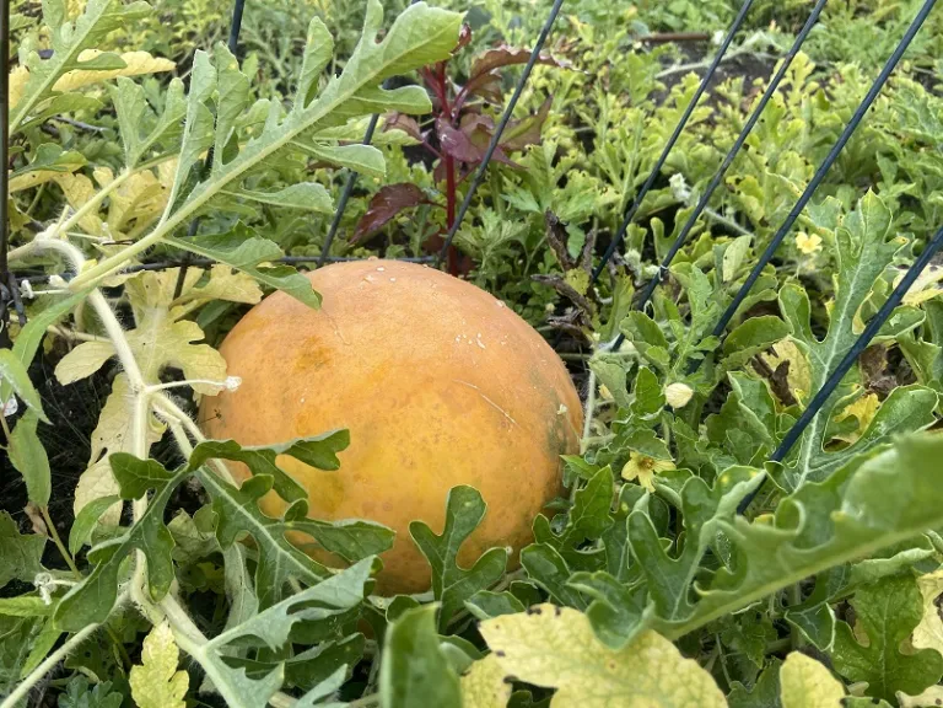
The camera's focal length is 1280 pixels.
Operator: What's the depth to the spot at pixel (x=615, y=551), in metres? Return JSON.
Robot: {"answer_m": 0.727}
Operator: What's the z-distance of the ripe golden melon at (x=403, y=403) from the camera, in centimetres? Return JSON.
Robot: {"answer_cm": 79.1}
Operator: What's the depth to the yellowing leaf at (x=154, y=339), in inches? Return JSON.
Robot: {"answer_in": 33.2}
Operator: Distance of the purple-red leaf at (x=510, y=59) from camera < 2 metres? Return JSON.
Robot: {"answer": true}
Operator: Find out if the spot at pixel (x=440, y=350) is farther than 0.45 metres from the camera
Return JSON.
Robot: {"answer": true}
